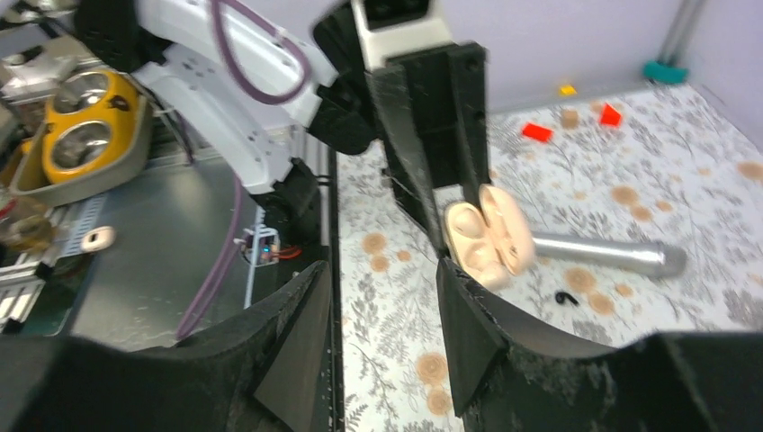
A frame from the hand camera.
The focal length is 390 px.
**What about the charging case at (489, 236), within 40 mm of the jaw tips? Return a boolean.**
false

